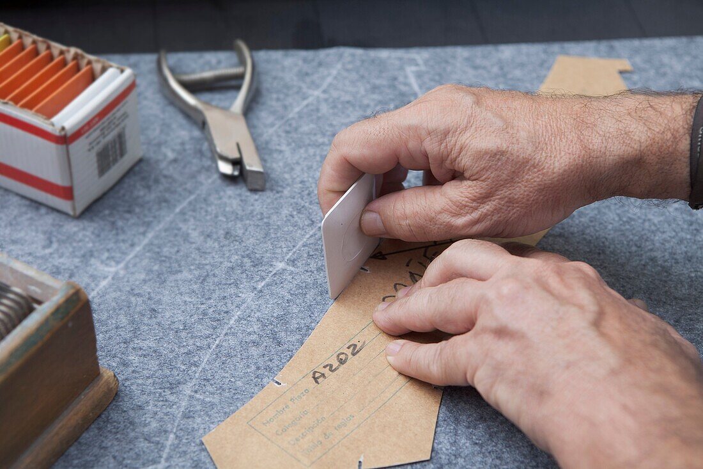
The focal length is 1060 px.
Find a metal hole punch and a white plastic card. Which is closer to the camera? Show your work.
Metal hole punch: pixel (217, 118), depth ≈ 72.6 cm
White plastic card: pixel (348, 236), depth ≈ 62.2 cm
Compare the depths: 62.2 < 72.6
Closer: white plastic card
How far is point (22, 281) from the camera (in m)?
0.530
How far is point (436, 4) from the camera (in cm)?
91.6
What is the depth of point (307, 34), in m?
0.868
